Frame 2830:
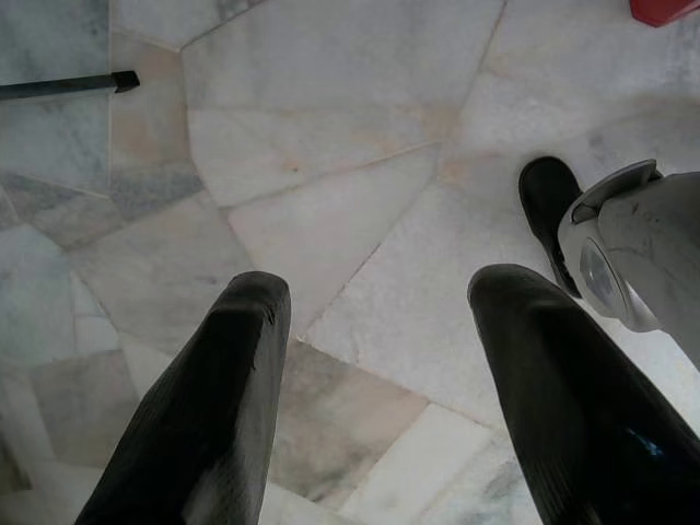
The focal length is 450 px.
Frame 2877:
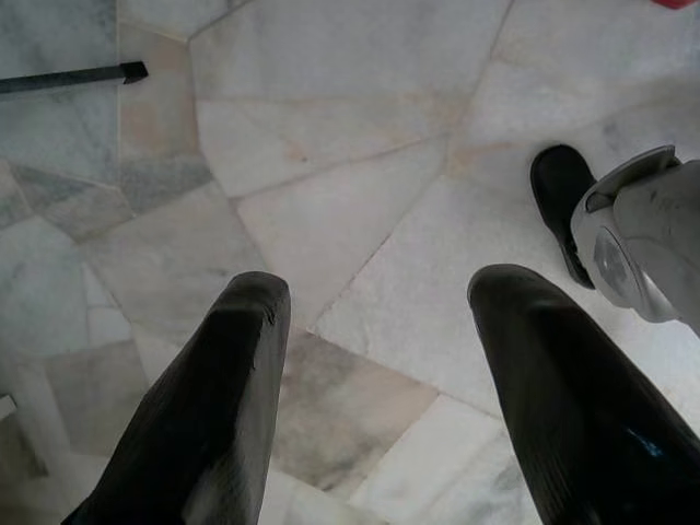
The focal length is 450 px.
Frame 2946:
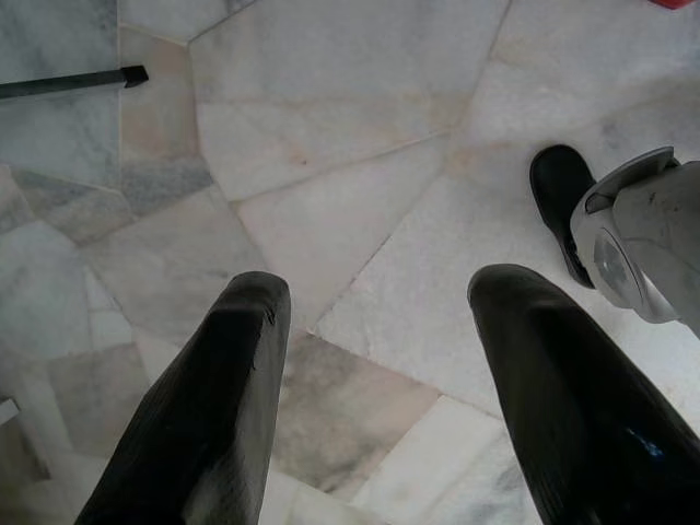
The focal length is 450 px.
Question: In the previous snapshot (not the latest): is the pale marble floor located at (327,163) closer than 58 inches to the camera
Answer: Yes.

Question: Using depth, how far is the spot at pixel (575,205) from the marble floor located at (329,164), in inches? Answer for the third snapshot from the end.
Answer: Approximately 15.4 inches.

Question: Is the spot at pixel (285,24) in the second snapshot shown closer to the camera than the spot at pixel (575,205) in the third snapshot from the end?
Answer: No.

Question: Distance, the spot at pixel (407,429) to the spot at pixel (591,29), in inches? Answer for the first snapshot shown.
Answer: Approximately 24.6 inches.

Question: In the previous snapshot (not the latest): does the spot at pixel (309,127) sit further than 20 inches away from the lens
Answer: Yes.

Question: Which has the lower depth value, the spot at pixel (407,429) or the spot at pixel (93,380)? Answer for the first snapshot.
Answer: The spot at pixel (407,429).

